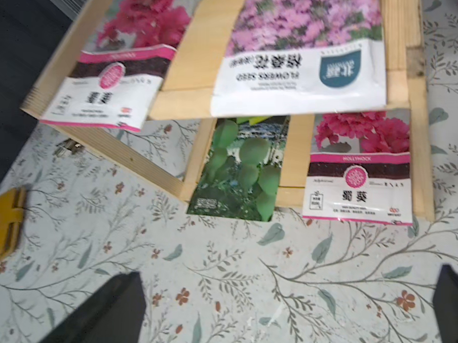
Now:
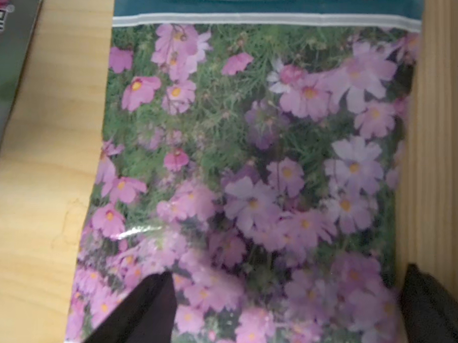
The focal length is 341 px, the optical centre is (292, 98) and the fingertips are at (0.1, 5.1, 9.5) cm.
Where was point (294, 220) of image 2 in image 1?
out of view
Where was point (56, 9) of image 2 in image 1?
out of view
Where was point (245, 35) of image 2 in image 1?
out of view
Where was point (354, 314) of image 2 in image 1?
[359, 6]
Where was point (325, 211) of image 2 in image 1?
out of view
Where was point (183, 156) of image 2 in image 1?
out of view
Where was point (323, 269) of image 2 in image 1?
[346, 0]
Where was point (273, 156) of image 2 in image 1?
out of view
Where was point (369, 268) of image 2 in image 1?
out of view
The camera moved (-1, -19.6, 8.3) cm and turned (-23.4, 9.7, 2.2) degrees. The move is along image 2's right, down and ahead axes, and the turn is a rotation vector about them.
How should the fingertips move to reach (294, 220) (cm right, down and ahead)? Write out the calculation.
Same point in image 1: out of view, so can't triangulate
Estimated depth ≈ 10.3 cm
Right of the camera ≈ 0.1 cm
Down from the camera ≈ 3.5 cm
From the fingertips = (right, down, depth) − fingertips = (0.1, 3.5, 10.3) − (0.1, 5.1, 9.5) = (0.0, -1.6, 0.8) cm
Would closing now pinch that exact spot? maybe
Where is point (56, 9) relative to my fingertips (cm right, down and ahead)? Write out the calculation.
Same point in image 1: out of view, so can't triangulate
Estimated depth ≈ 15.4 cm
Right of the camera ≈ -10.6 cm
Down from the camera ≈ -3.7 cm
From the fingertips = (right, down, depth) − fingertips = (-10.6, -3.7, 15.4) − (0.1, 5.1, 9.5) = (-10.7, -8.8, 5.9) cm
Would closing now pinch that exact spot? no
